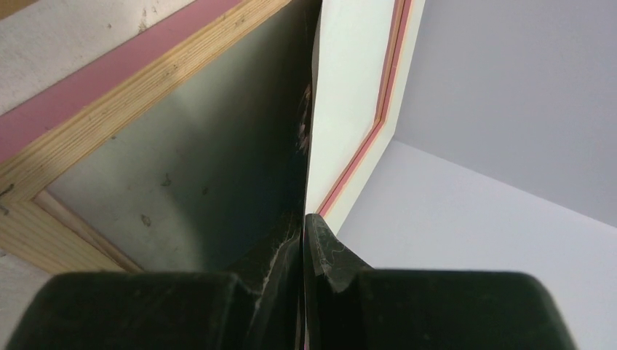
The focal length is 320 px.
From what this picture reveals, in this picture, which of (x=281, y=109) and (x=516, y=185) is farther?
(x=516, y=185)

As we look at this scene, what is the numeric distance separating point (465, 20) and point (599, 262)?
585mm

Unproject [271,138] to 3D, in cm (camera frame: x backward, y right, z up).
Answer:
(-25.9, -2.8, 2.9)

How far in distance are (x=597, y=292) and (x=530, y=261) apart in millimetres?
124

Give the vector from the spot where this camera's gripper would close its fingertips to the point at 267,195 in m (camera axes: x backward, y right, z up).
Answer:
(-0.145, -0.033, -0.001)

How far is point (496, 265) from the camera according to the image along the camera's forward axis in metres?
0.680

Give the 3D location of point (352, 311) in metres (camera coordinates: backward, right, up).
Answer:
(-0.031, 0.005, -0.013)

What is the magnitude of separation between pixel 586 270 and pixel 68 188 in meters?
0.892

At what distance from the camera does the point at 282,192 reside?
1.067ft

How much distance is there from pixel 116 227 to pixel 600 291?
2.855ft

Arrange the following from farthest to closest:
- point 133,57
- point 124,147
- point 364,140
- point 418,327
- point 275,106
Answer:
point 364,140 → point 275,106 → point 124,147 → point 133,57 → point 418,327

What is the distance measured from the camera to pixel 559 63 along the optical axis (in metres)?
0.524

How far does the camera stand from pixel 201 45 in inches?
5.13

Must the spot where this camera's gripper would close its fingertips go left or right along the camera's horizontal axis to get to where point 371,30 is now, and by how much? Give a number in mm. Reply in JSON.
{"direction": "right", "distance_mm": 78}

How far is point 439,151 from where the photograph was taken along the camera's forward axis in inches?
32.68

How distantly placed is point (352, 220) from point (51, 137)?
2.313 ft

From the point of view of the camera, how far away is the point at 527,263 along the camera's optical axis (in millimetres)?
676

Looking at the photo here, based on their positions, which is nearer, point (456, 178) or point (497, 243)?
point (497, 243)

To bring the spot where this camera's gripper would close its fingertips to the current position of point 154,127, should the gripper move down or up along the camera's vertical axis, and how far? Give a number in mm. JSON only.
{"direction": "up", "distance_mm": 41}

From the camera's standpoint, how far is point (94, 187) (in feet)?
0.445

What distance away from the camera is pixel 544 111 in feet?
1.963

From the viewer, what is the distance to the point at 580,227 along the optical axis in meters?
0.709

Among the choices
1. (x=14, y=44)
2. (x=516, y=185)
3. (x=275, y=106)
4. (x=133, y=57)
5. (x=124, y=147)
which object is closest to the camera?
(x=14, y=44)

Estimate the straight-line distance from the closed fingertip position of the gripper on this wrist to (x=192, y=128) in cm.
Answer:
7.8

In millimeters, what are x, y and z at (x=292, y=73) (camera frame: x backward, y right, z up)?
(-244, -11, 78)

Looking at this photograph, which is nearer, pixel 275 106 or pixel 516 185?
pixel 275 106

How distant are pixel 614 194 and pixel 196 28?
0.864m
